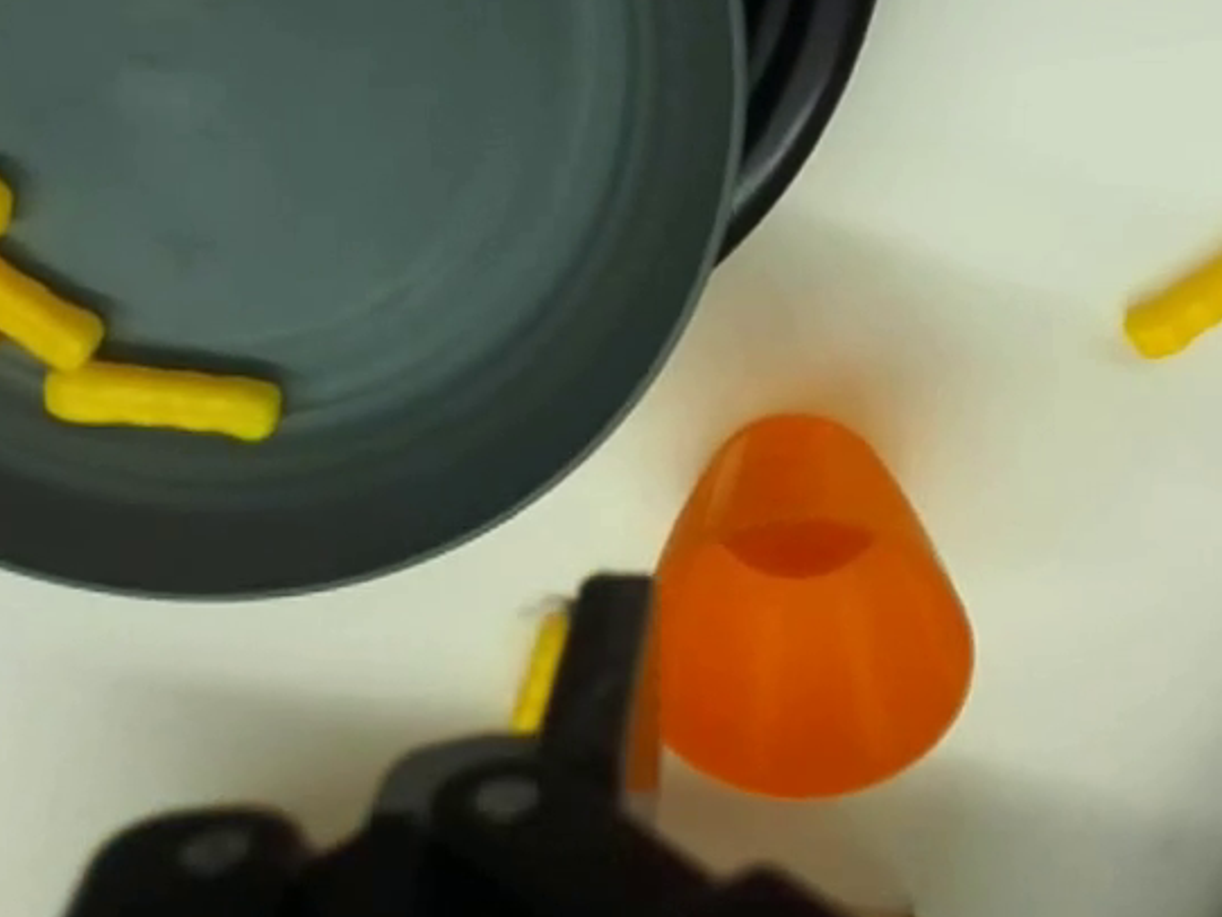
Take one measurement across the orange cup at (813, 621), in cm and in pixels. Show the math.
Actual size: about 9.5 cm
Endpoints: (813, 416), (813, 796)
Size in the image = 796 - 416 = 380 px
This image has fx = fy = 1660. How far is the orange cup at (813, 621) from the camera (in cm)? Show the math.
Depth = focal length * actual size / size in the image = 1660 * 9.5 / 380 = 41.5 cm
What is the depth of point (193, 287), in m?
0.39
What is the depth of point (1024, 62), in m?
0.39
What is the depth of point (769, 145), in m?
0.37
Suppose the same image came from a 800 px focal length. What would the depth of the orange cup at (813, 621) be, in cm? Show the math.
Depth = focal length * actual size / size in the image = 800 * 9.5 / 380 = 20.0 cm
